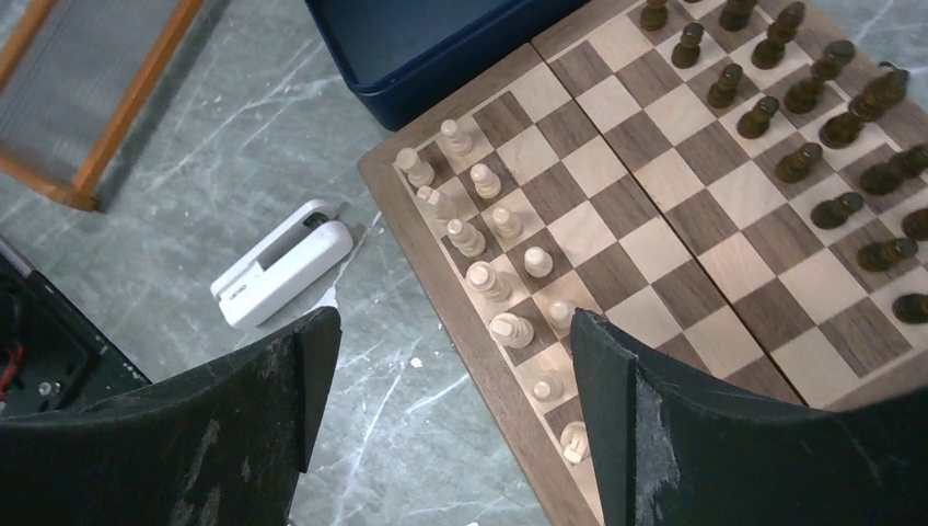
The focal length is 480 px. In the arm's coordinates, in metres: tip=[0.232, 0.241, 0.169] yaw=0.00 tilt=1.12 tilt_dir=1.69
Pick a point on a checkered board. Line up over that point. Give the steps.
Checkered board: at (813, 306)
Where the gripper would land: (501, 339)
Gap right in the image ≈ 0.157 m
Gap up in the image ≈ 0.019 m
Image right, in the arm's axes = (cos(yaw), sin(yaw)) = (cos(0.00), sin(0.00)) = (1.000, 0.000)
Image up, in the arm's axes = (-sin(yaw), cos(yaw)) = (0.000, 1.000)
Move = gap right * image right + gap up * image up = 0.157 * (1.000, 0.000) + 0.019 * (0.000, 1.000) = (0.157, 0.019) m
Target = tip + move = (0.232, 0.241) + (0.157, 0.019) = (0.389, 0.260) m
Distance to move = sqrt(0.157^2 + 0.019^2) = 0.158 m
Lined up before moving (within 0.02 m)? 0.158 >= 0.02, so no
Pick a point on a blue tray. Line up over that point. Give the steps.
Blue tray: at (442, 49)
Where the gripper would land: (501, 339)
Gap right in the image ≈ -0.039 m
Gap up in the image ≈ 0.180 m
Image right, in the arm's axes = (cos(yaw), sin(yaw)) = (cos(0.00), sin(0.00)) = (1.000, 0.000)
Image up, in the arm's axes = (-sin(yaw), cos(yaw)) = (0.000, 1.000)
Move = gap right * image right + gap up * image up = -0.039 * (1.000, 0.000) + 0.180 * (0.000, 1.000) = (-0.039, 0.180) m
Target = tip + move = (0.232, 0.241) + (-0.039, 0.180) = (0.193, 0.421) m
Distance to move = sqrt((-0.039)^2 + 0.180^2) = 0.184 m
Lined up before moving (within 0.02 m)? 0.184 >= 0.02, so no
